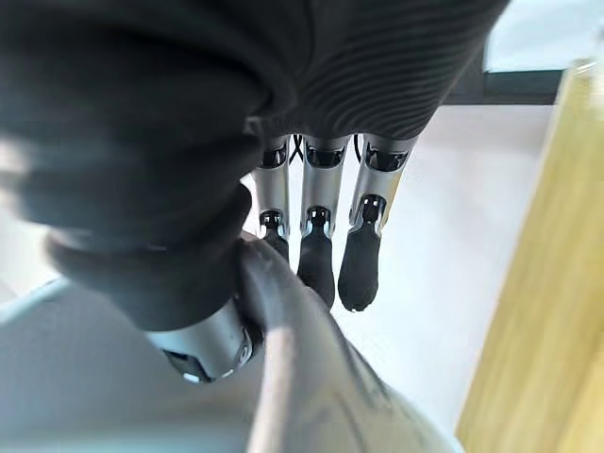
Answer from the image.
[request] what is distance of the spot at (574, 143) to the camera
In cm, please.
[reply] 23.4cm
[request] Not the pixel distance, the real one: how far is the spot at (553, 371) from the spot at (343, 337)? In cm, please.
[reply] 27.8cm
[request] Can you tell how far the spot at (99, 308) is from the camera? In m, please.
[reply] 0.097m
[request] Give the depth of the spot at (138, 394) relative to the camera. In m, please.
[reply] 0.089m
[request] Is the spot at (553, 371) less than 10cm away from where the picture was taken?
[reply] No
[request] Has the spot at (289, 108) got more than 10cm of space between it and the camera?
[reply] No
